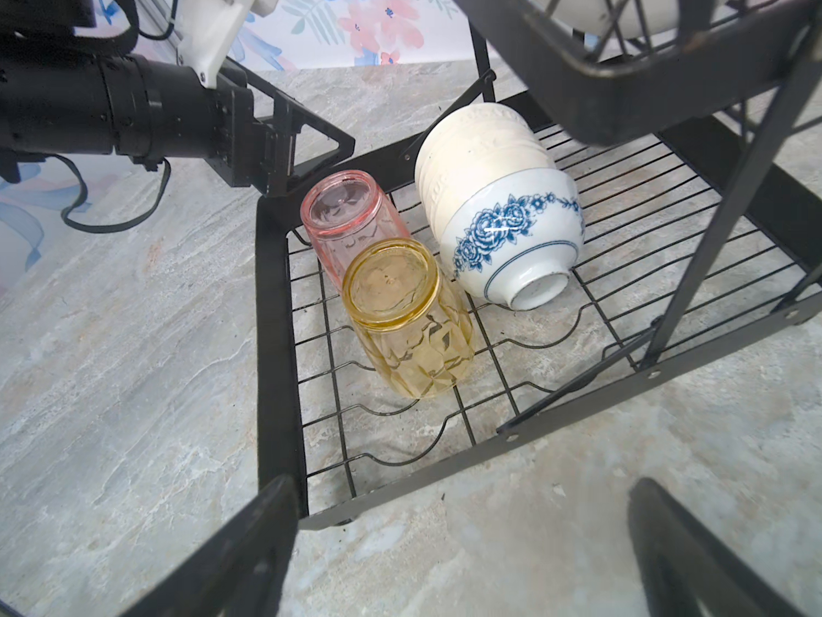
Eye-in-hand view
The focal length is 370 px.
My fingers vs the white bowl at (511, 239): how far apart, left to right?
3.6 cm right
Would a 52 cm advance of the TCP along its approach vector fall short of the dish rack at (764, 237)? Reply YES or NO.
NO
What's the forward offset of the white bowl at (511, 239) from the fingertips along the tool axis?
17.6 cm
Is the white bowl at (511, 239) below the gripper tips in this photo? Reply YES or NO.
NO
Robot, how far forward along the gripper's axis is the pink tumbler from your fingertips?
20.4 cm
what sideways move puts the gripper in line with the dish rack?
26.6 cm right
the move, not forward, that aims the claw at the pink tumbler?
7.9 cm left, 0.8 cm up
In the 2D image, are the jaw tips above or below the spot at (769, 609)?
above
